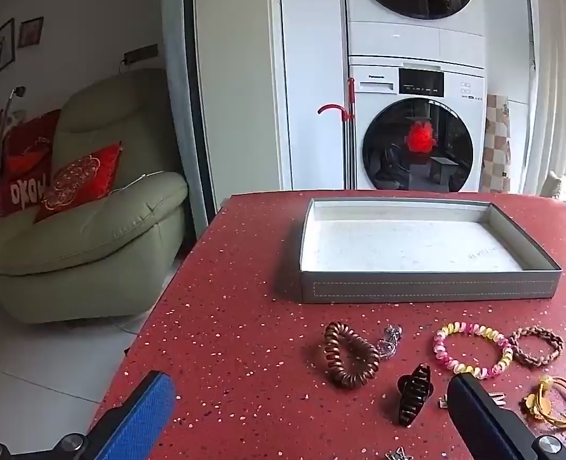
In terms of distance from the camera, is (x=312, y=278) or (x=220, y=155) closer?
(x=312, y=278)

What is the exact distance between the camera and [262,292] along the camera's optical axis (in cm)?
34.2

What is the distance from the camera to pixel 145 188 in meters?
0.99

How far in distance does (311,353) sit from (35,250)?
1148 mm

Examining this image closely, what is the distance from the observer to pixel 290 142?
139.5 centimetres

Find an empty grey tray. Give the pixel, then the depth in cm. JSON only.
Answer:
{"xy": [427, 285], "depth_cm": 28.5}

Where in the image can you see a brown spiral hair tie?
(348, 352)

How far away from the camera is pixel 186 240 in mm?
1314

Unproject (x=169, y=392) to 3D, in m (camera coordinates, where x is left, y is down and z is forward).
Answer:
(0.041, 0.055, 0.099)

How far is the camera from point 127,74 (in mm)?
1425

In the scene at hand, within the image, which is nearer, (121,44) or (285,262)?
(285,262)

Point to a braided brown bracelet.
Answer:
(537, 345)

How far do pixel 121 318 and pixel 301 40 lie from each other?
4.419ft

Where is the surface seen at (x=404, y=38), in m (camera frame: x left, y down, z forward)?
(-0.462, -0.802, 1.098)

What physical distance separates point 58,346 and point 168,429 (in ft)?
4.09

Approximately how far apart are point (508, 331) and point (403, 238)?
0.20 m

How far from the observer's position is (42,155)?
148.8 centimetres

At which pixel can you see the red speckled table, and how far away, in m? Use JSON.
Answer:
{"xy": [226, 341], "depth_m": 0.277}

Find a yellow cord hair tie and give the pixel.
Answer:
[554,400]

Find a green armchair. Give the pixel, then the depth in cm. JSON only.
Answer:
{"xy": [94, 231], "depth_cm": 89.8}

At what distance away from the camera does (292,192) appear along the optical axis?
0.64 meters

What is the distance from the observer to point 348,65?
3.923 feet

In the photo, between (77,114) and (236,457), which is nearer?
(236,457)
